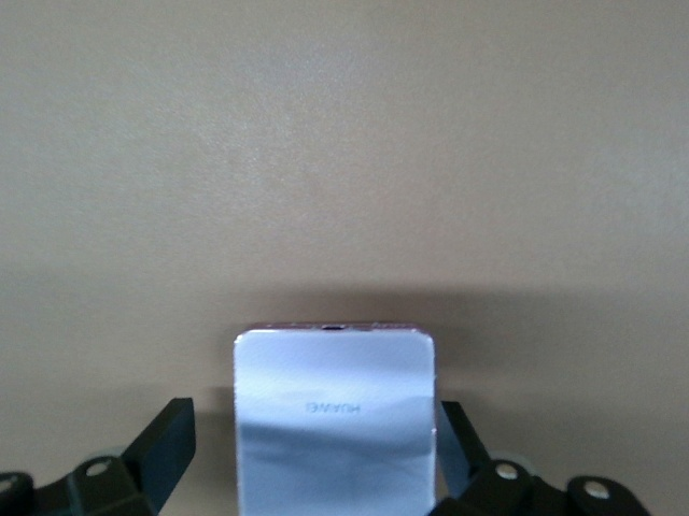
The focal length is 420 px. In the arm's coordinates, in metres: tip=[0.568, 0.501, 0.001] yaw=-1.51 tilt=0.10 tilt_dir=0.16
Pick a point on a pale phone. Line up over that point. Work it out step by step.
Pale phone: at (335, 425)
Where the gripper would land: (319, 411)
Gap right in the image ≈ 0.007 m
Gap up in the image ≈ 0.002 m
Image right, in the arm's axes = (cos(yaw), sin(yaw)) = (cos(-1.51), sin(-1.51)) = (0.061, -0.998)
Image up, in the arm's axes = (-sin(yaw), cos(yaw)) = (0.998, 0.061)
Move = gap right × image right + gap up × image up = 0.007 × (0.061, -0.998) + 0.002 × (0.998, 0.061) = (0.002, -0.007) m
Goal = tip + move = (0.568, 0.501) + (0.002, -0.007) = (0.570, 0.494) m
Length of the move = √(0.002² + (-0.007)²) = 0.007 m
Already lined up (within 0.02 m)? 0.007 < 0.02, so yes
